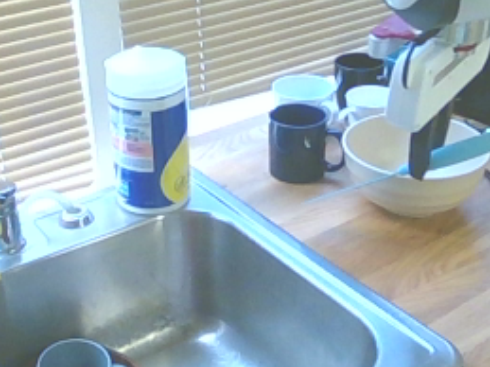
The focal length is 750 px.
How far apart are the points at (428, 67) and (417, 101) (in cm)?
3.4
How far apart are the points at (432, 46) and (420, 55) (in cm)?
2.9
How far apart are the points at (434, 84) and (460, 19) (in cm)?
13.1
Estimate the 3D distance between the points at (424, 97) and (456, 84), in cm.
9.1
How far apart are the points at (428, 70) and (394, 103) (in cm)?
4.5
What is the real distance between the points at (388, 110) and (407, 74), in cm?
4.4
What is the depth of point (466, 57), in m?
0.80
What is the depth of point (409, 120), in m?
0.73
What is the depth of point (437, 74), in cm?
75.3
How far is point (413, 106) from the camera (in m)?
0.72
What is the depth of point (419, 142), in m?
0.82
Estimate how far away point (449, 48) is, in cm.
75.1
